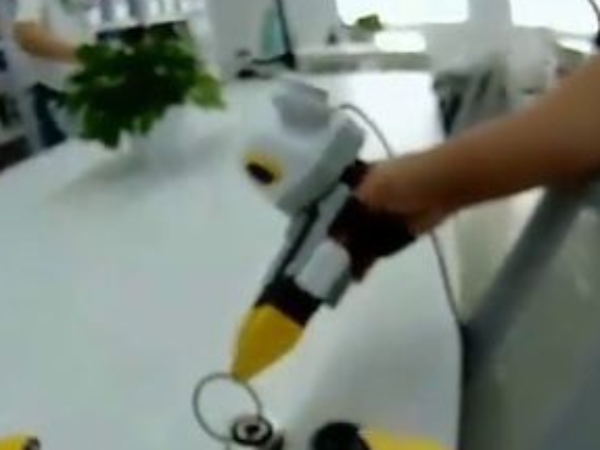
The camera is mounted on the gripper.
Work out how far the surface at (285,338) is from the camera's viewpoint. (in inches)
The depth is 9.9 in.
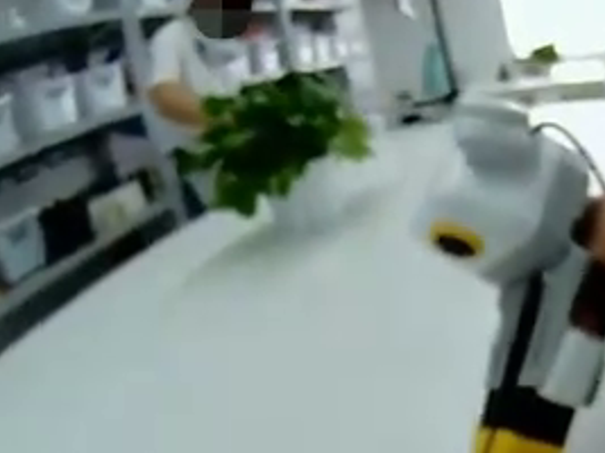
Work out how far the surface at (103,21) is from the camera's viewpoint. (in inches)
The depth is 86.7 in.
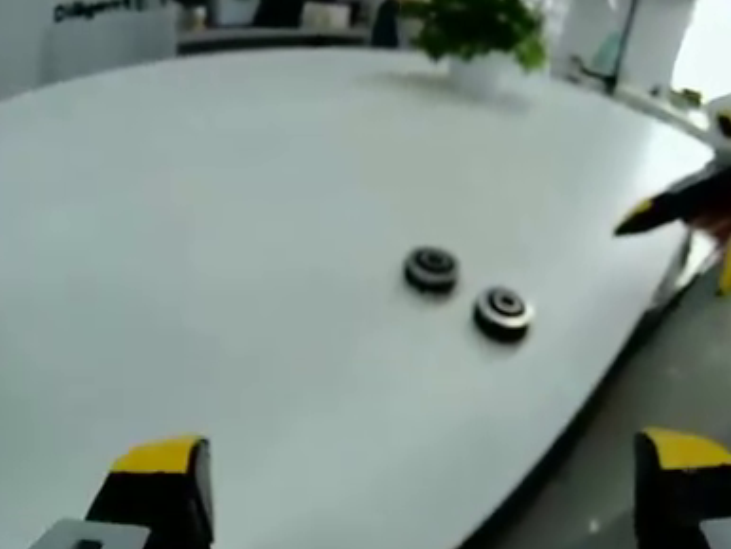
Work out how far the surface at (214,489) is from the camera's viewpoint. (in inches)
The depth is 6.6 in.
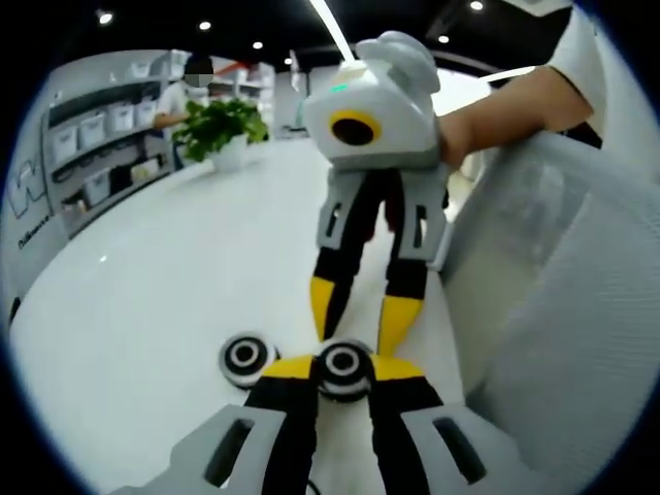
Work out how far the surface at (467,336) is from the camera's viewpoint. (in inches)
The depth is 6.2 in.
